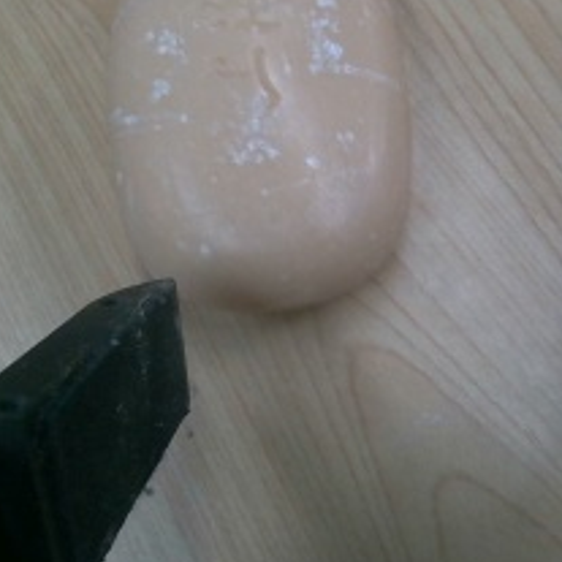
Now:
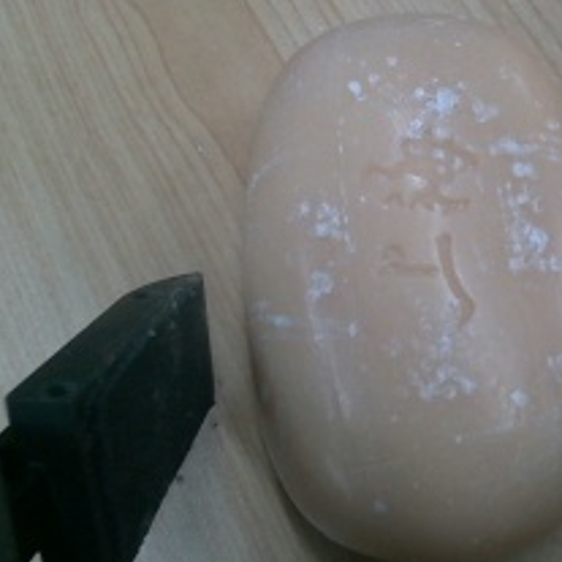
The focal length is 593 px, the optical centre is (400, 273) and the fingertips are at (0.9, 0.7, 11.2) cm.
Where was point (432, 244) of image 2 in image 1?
[248, 55]
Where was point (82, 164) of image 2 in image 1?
out of view
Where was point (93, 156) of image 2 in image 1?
out of view
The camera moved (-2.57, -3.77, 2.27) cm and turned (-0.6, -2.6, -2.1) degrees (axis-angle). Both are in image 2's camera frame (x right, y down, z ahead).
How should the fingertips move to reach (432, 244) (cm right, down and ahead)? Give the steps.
In image 1: (248, 55)
Lens distortion: small
Corrected for the turn = (248, 55) rotated by (0.6, 2.6, 2.1) degrees = (284, 45)
Disparity in y = 45 - 244 = -199 px
Pixels from centre = 45 - 273 = -228 px
Depth = (focal length · move down - pixels from centre · move ahead) / disparity = (593 · (-3.77) - (-228) · 2.27) / (-199) = (-2235.61 - (-517.56)) / (-199) = -1718.05 / (-199) = 8.6 cm
Right of the camera = (x - centre x) · depth / focal length = (432 - 400) · 8.6 / 593 = 0.5 cm
Down from the camera = (y - centre y) · depth / focal length = (244 - 273) · 8.6 / 593 = -0.4 cm
Offset = (right, down, depth) - fingertips = (0.5, -0.4, 8.6) - (0.9, 0.7, 11.2) = (-0.4, -1.1, -2.6) cm
Would closing now pinch that exact spot? no
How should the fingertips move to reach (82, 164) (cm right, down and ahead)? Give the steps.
In image 1: out of view, so can't triangulate
Depth ≈ 12.1 cm
Right of the camera = (x - centre x) · depth / focal length = (82 - 400) · 12.1 / 593 = -6.5 cm
Down from the camera = (y - centre y) · depth / focal length = (164 - 273) · 12.1 / 593 = -2.2 cm
Offset = (right, down, depth) - fingertips = (-6.5, -2.2, 12.1) - (0.9, 0.7, 11.2) = (-7.4, -2.9, 0.9) cm
Would closing now pinch that exact spot? no
